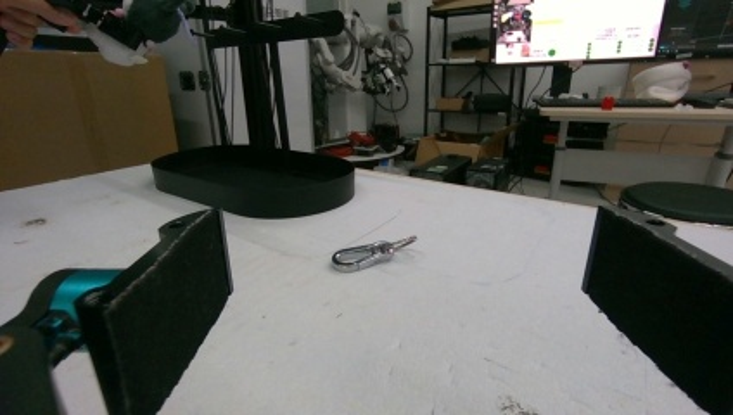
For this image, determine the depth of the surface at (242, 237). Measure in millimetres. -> 332 millimetres
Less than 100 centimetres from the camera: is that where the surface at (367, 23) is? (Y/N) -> N
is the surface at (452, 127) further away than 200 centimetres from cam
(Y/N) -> Y
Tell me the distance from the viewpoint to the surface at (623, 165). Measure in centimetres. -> 152.7 centimetres
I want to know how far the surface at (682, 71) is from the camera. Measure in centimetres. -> 138.8 centimetres
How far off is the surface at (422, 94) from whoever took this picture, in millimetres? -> 3411 millimetres
